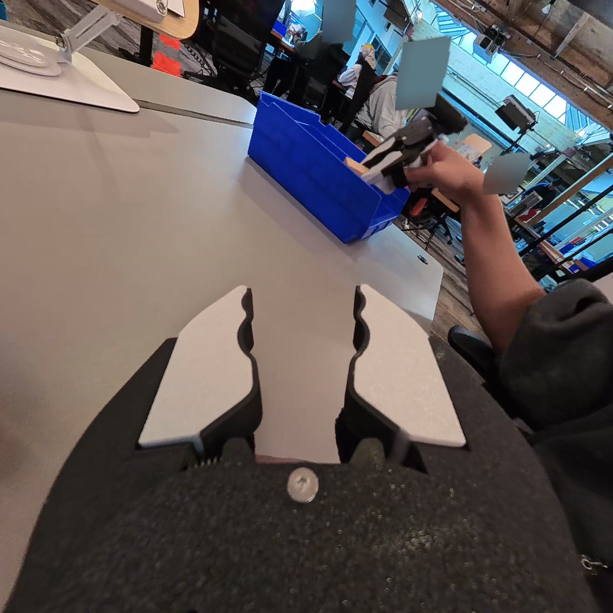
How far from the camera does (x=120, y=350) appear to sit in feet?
0.573

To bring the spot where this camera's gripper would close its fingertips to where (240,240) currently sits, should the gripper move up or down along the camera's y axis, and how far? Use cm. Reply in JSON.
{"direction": "up", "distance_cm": 7.3}

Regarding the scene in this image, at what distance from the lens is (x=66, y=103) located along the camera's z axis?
0.316m

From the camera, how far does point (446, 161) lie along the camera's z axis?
0.415m

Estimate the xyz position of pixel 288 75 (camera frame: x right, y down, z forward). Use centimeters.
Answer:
(-22.3, -289.9, 323.2)

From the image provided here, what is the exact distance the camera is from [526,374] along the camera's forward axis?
1.177 ft

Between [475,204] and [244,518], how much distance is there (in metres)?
0.502

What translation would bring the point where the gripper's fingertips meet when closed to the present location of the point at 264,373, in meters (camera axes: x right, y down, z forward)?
(-0.034, 0.066, 0.075)

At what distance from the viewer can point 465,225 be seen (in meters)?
0.430

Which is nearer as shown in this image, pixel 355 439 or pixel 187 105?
pixel 355 439

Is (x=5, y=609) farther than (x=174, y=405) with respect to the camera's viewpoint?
No

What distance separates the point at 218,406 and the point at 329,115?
17.437 feet

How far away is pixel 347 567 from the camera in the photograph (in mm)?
40

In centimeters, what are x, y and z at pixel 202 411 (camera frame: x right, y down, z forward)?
(-2.7, 2.7, 6.7)

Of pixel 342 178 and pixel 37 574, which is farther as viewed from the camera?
pixel 342 178

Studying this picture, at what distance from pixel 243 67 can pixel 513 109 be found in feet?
7.742

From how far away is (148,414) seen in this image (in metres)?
0.065

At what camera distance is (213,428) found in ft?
0.206

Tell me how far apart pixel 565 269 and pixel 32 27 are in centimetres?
462.6

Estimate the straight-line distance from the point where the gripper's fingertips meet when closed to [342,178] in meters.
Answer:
0.338

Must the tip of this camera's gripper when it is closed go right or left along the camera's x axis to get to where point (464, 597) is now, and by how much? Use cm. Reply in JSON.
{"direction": "right", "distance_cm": 2.4}

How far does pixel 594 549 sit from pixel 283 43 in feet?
12.642

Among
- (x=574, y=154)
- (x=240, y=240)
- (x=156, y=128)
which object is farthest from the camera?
(x=574, y=154)

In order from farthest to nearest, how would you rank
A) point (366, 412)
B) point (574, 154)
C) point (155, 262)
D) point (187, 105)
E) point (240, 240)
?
1. point (574, 154)
2. point (187, 105)
3. point (240, 240)
4. point (155, 262)
5. point (366, 412)

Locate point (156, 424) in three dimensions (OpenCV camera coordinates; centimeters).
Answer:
(-3.7, 2.9, 6.4)

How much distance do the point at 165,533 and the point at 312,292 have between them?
11.37 inches

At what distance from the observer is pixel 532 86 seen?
4.855m
